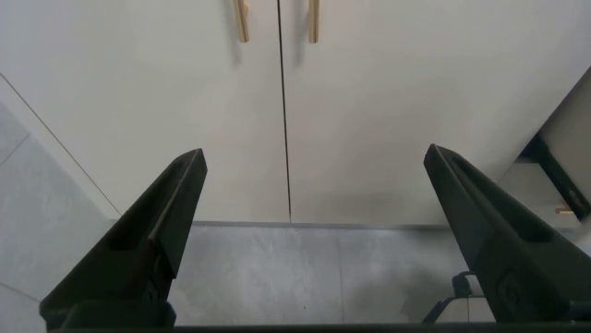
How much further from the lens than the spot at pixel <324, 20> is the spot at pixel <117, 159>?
Something like 18.2 cm.
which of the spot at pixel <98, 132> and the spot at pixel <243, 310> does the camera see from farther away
The spot at pixel <243, 310> is the more distant one.
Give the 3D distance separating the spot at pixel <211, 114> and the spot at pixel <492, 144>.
My estimate is 43.9 cm.
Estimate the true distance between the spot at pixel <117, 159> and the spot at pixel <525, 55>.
About 60.8 cm apart.
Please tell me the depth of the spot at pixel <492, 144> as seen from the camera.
It's roughly 48.1 cm from the lens.
